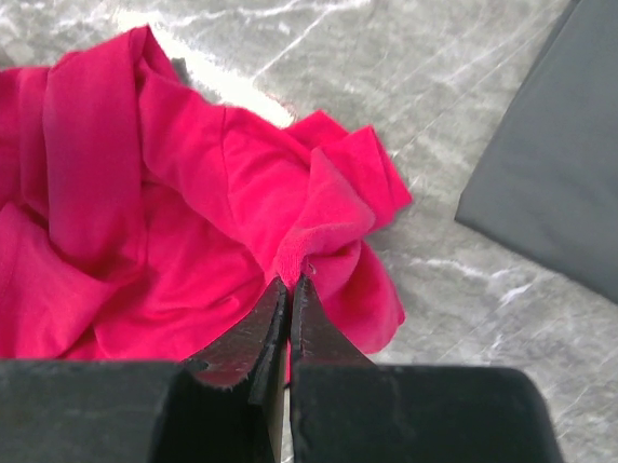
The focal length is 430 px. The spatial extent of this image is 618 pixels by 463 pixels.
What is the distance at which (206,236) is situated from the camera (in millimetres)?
276

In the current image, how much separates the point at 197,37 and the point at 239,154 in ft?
0.307

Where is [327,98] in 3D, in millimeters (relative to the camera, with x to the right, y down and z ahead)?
(12, -87, 278)

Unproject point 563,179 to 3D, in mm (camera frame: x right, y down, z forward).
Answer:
(151, -31, 251)

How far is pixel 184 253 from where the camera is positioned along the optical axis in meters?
0.275

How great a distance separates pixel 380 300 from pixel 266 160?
110 millimetres

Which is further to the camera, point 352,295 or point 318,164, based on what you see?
point 318,164

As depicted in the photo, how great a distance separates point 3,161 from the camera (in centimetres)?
26.7

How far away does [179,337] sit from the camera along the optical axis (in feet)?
0.895

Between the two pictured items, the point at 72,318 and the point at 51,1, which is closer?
the point at 72,318

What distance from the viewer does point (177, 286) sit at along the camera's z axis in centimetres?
27.4

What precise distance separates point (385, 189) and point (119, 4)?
22.0 cm

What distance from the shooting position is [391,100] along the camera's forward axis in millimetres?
274

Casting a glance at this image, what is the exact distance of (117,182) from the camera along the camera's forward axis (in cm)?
26.3

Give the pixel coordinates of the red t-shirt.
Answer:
(170, 216)

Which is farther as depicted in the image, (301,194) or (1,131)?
(1,131)

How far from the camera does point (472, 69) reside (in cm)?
26.8
